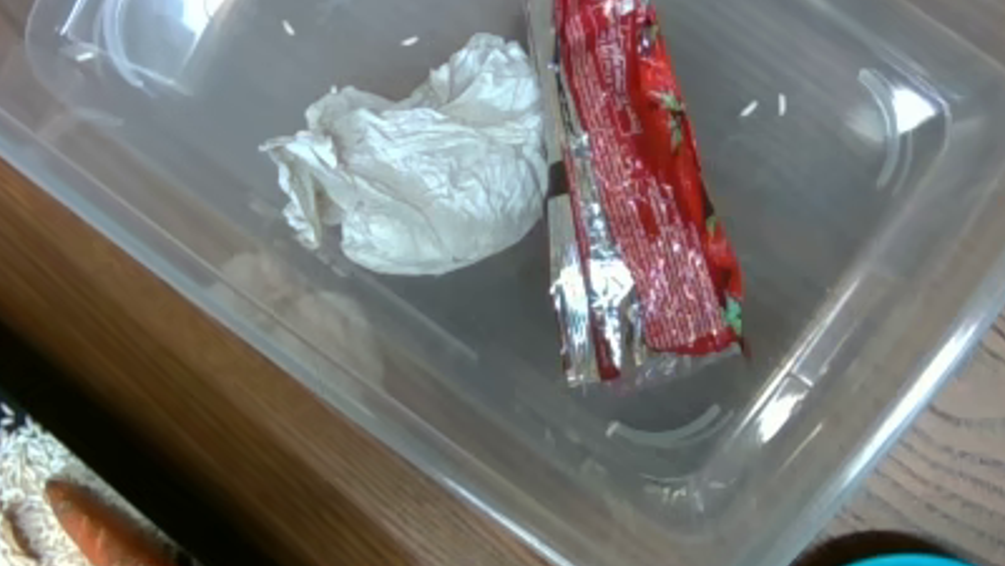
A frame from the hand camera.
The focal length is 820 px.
Query: What length does the white tissue seen at 413,169 have? Give it in cm. Roughly is fine.
Result: 9
Query: width of the white tissue seen at 413,169? Give it in cm. Roughly is fine.
Result: 5
